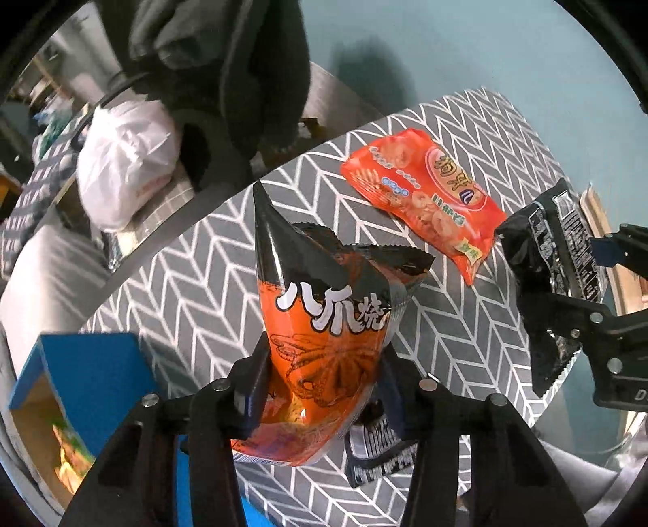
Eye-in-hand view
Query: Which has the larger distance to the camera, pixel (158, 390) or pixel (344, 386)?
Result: pixel (158, 390)
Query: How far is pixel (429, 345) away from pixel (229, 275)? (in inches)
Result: 6.8
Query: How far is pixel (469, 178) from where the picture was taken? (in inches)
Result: 6.7
